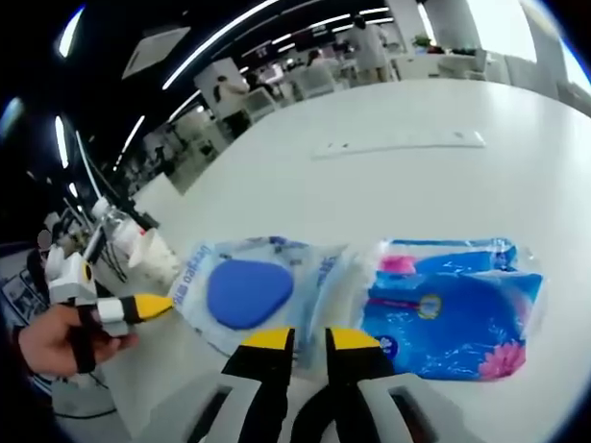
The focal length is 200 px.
How far from the camera would you say the blue-pad packet at column 246, row 291 is? Report lengths in cm. A rough figure will do. Number only.
18
Depth reading at the thin white strip at column 400, row 142? Report lengths in cm. A rough figure will do. Number only.
27
What distance separates the blue tissue pack at column 456, row 307 from the camera? Report lengths in cm. A rough figure will do. Number only.
9
